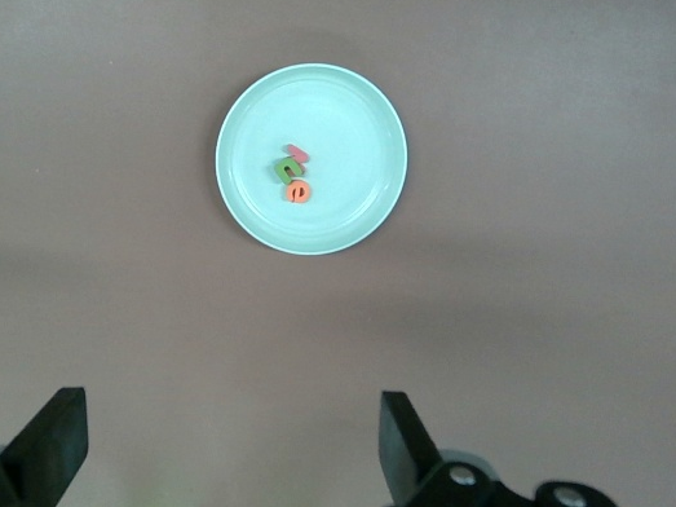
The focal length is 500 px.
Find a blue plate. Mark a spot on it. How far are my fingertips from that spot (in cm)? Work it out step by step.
Where the fingertips would meet: pixel (237, 402), depth ≈ 16.4 cm
Blue plate: pixel (321, 107), depth ≈ 52.3 cm
Ahead = object depth - fingertip depth = 52.3 - 16.4 = 35.9 cm
Right of the fingertips ≈ 6.3 cm
Down from the fingertips ≈ -17.7 cm
Distance = √(ahead² + right² + down²) = √(35.9² + 6.3² + (-17.7)²) = 40.5 cm
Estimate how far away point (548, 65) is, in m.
0.522
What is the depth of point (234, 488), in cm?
63.5
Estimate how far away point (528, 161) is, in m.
0.545
